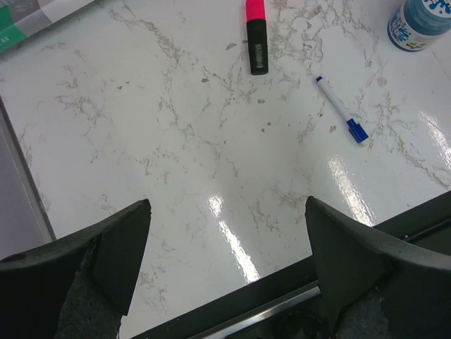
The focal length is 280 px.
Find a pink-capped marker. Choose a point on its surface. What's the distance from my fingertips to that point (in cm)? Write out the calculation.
Where the fingertips would meet: at (226, 205), depth ≈ 14.9 cm
Pink-capped marker: at (256, 15), depth ≈ 37.6 cm
Ahead = object depth - fingertip depth = 37.6 - 14.9 = 22.7 cm
Right of the fingertips ≈ 3.8 cm
Down from the fingertips ≈ -23.0 cm
Total distance = √(ahead² + right² + down²) = √(22.7² + 3.8² + (-23.0)²) = 32.5 cm
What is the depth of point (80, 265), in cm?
8.1
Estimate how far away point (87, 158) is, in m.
0.399
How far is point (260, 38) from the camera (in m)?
0.375
